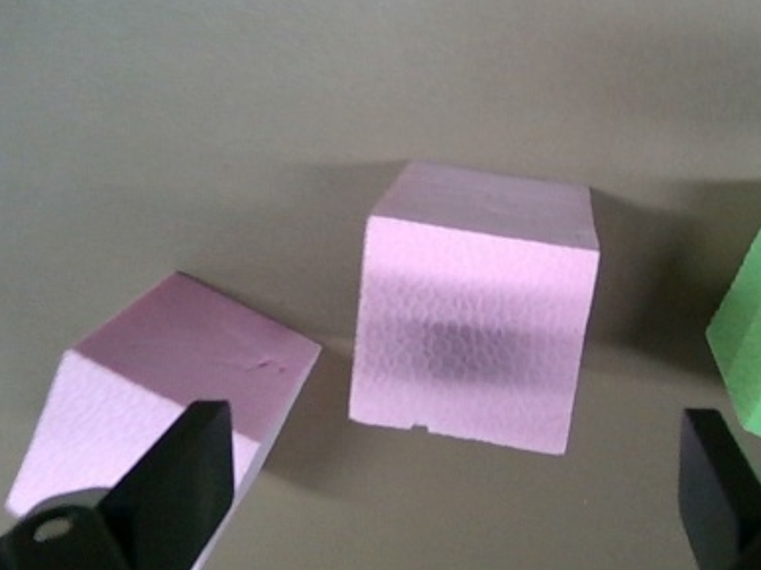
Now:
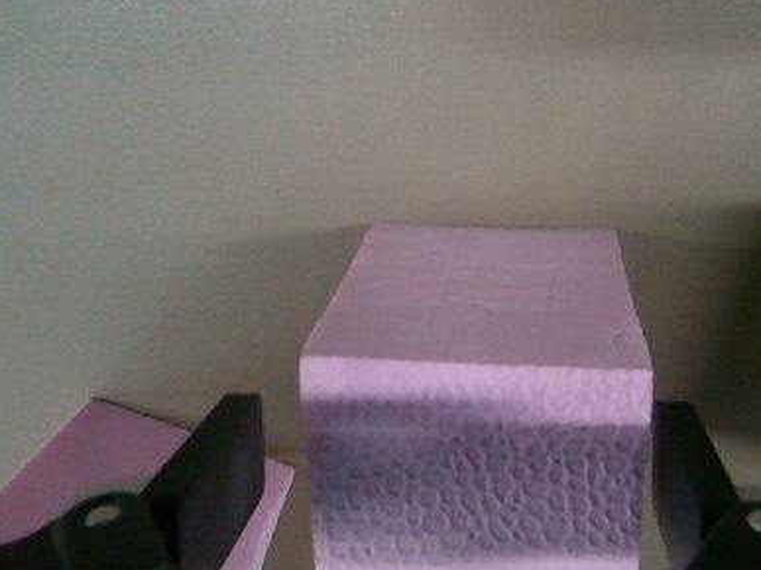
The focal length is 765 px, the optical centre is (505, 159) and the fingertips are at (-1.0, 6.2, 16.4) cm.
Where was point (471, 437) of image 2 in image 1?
[473, 285]
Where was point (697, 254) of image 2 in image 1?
[645, 214]
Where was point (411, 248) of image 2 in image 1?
[441, 176]
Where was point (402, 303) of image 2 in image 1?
[434, 201]
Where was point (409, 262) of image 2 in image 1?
[439, 182]
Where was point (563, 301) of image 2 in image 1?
[544, 215]
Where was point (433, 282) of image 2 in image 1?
[456, 194]
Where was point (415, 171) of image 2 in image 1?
[449, 127]
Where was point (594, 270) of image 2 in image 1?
[569, 203]
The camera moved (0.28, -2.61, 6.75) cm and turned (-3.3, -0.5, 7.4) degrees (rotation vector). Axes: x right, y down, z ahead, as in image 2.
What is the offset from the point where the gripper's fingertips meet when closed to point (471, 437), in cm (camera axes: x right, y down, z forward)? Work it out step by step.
Match in image 1: (473, 285)
Lens distortion: small
With the camera's turn undone = (473, 285) rotated by (3.3, 0.5, -7.4) degrees = (493, 243)
Shift in y = 243 - 437 = -194 px
Pixels from centre = 243 - 159 = 84 px
Depth = (focal length · move down - pixels from centre · move ahead) / shift = (765 · (-2.61) - 84 · 6.75) / (-194) = (-1996.65 - 567) / (-194) = -2563.65 / (-194) = 13.2 cm
Right of the camera = (x - centre x) · depth / focal length = (471 - 505) · 13.2 / 765 = -0.6 cm
Down from the camera = (y - centre y) · depth / focal length = (437 - 159) · 13.2 / 765 = 4.8 cm
From the fingertips = (right, down, depth) - fingertips = (-0.6, 4.8, 13.2) - (-1.0, 6.2, 16.4) = (0.4, -1.4, -3.2) cm
Would the fingertips close on that exact spot? maybe
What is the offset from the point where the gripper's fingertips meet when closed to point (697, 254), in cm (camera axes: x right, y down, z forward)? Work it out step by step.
Match in image 1: (645, 214)
Lens distortion: small
With the camera's turn undone = (645, 214) rotated by (3.3, 0.5, -7.4) degrees = (655, 151)
Shift in y = 151 - 254 = -103 px
Pixels from centre = 151 - 159 = -8 px
Depth = (focal length · move down - pixels from centre · move ahead) / shift = (765 · (-2.61) - (-8) · 6.75) / (-103) = (-1996.65 - (-54)) / (-103) = -1942.65 / (-103) = 18.9 cm
Right of the camera = (x - centre x) · depth / focal length = (697 - 505) · 18.9 / 765 = 4.7 cm
Down from the camera = (y - centre y) · depth / focal length = (254 - 159) · 18.9 / 765 = 2.3 cm
From the fingertips = (right, down, depth) - fingertips = (4.7, 2.3, 18.9) - (-1.0, 6.2, 16.4) = (5.7, -3.9, 2.5) cm
Would the fingertips close on that exact spot? no
